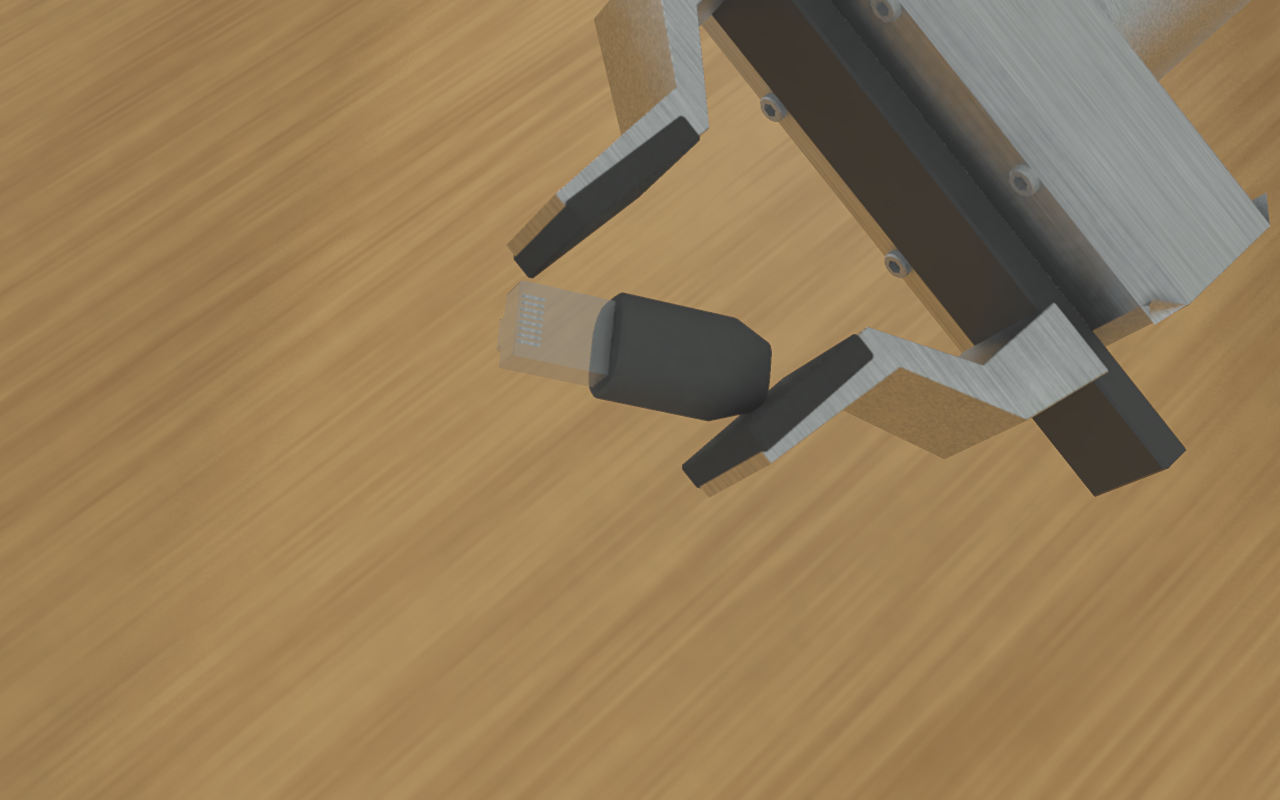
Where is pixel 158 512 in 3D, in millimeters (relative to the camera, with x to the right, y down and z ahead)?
(-97, 23, 422)

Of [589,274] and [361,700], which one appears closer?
[361,700]

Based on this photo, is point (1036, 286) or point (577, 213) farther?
point (1036, 286)

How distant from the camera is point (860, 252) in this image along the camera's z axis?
46.8 cm

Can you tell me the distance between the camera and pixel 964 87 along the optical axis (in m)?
0.32

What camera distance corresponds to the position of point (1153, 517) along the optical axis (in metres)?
0.41

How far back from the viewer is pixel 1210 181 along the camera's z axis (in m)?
0.33

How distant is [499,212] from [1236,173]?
6.69 inches

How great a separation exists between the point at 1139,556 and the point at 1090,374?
0.09 meters

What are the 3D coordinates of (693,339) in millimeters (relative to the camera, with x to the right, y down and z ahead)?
(8, -9, 308)

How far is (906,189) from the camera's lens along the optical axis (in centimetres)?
33.4

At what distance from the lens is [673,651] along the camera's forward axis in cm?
39.4

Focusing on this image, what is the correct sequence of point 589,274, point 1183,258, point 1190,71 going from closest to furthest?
point 1183,258
point 589,274
point 1190,71

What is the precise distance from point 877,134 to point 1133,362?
0.13m

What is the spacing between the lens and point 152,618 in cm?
40.3

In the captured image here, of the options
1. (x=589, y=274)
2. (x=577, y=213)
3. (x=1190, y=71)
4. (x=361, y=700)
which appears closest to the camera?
(x=577, y=213)

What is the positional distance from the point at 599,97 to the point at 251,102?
85 mm

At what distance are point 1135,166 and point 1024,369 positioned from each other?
36 mm

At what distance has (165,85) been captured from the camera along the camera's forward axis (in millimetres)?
517

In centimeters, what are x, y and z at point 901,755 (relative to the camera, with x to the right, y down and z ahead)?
(4.7, 6.4, 37.7)

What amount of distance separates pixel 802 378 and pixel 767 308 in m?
0.15

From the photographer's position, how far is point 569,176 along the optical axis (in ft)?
1.60
